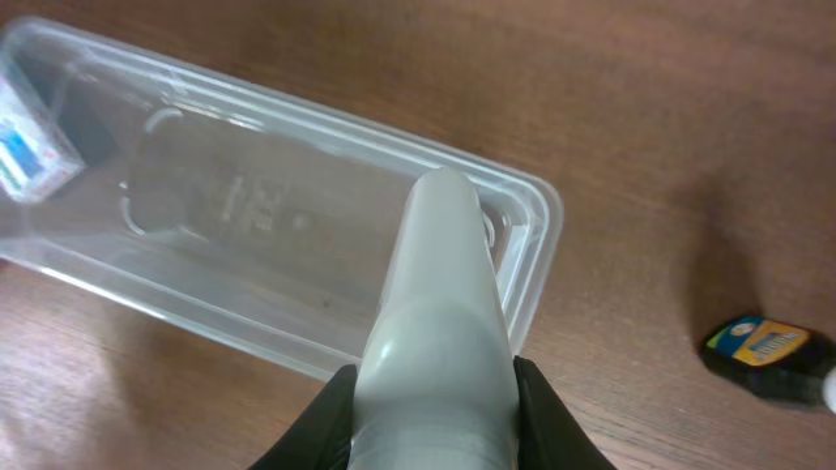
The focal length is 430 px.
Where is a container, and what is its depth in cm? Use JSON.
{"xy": [222, 222], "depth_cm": 32.4}
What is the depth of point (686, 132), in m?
0.299
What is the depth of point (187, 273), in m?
0.327
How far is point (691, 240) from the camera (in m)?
0.298
